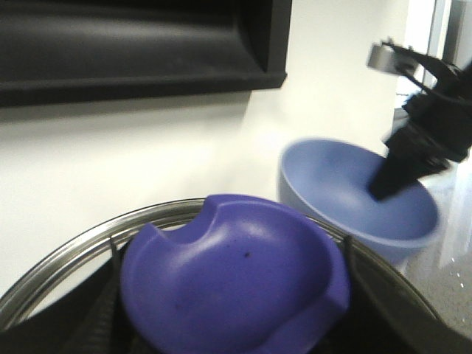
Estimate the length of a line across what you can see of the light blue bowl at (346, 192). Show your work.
Physical size ≈ 14.1 cm
Edge pixels: (283, 152), (435, 236)
Size in pixels = √((435 − 283)² + (236 − 152)²) = 174 px
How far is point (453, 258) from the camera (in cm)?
64.9
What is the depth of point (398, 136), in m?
0.332
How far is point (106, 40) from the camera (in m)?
0.390
